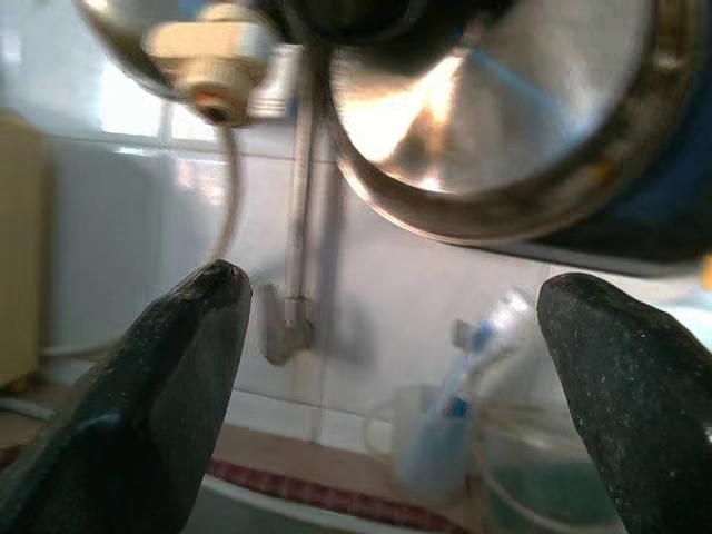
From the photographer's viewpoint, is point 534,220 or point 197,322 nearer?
point 197,322

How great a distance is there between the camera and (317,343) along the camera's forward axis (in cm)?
43.8

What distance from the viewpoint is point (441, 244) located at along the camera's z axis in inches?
16.06

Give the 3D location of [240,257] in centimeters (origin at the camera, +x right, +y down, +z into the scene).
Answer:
(-11.4, -0.3, 44.7)

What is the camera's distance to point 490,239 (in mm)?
355

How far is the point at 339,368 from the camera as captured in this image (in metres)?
0.43

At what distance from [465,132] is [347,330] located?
21.2 centimetres

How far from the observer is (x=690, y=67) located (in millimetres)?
296

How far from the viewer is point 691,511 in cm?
6.0

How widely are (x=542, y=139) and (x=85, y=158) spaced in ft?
1.49

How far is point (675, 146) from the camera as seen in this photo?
31.7 cm

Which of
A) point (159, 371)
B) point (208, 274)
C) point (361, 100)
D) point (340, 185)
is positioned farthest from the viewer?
point (340, 185)

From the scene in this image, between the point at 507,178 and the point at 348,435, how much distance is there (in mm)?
285

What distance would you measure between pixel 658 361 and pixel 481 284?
1.130ft

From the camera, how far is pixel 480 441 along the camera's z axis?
1.101ft

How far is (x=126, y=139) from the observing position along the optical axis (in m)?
0.47

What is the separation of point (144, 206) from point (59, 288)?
0.456ft

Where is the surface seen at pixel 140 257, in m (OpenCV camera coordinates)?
(-0.226, -0.003, 0.469)

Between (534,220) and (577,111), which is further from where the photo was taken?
(534,220)

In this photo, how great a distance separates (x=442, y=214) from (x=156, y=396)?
310mm

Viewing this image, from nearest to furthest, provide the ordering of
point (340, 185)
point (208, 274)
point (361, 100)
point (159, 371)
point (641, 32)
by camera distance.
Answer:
point (159, 371), point (208, 274), point (641, 32), point (361, 100), point (340, 185)

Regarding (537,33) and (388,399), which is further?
(388,399)

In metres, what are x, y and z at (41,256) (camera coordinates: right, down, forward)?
(-0.333, -0.004, 0.472)
